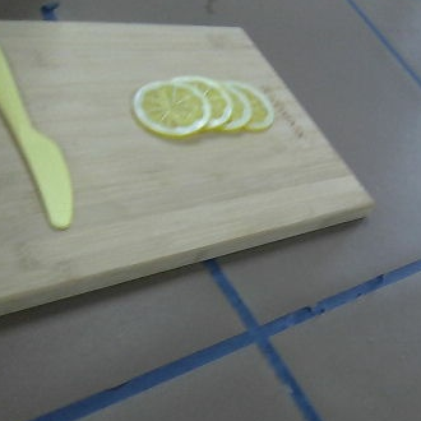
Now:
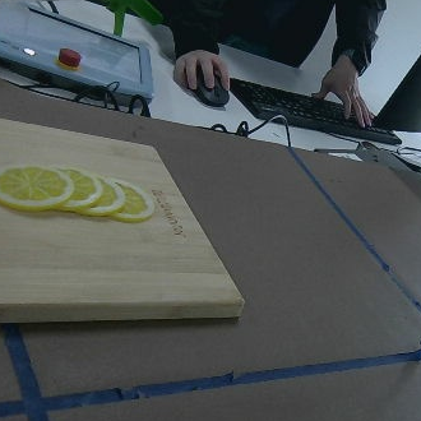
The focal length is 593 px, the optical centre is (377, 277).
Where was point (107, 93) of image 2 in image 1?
out of view
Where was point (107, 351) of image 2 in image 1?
[287, 271]
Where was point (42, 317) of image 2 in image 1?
[232, 249]
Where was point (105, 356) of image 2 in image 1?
[287, 277]
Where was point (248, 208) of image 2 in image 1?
[334, 84]
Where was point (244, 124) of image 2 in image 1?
out of view
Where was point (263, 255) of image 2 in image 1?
[363, 140]
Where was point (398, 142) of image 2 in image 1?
out of view
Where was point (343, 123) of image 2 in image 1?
out of view
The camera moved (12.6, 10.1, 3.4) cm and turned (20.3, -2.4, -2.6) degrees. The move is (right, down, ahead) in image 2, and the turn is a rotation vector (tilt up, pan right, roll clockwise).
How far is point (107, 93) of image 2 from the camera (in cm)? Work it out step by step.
Match in image 1: out of view, so can't triangulate
Estimated depth ≈ 86.3 cm
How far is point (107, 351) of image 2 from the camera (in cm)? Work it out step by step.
Match in image 1: (287, 271)
Lens distortion: small
With the camera's turn undone = (287, 271) rotated by (-20.3, 2.4, 2.6) degrees = (303, 485)
Disparity in x = 303 - 107 = 196 px
Pixels from centre = 303 - 377 = -74 px
Depth = (focal length × move right - pixels from centre × move ahead) / disparity = (593 × 12.6 - (-74) × 3.4) / 196 = (7471.8 - (-251.6)) / 196 = 7723.4 / 196 = 39.4 cm
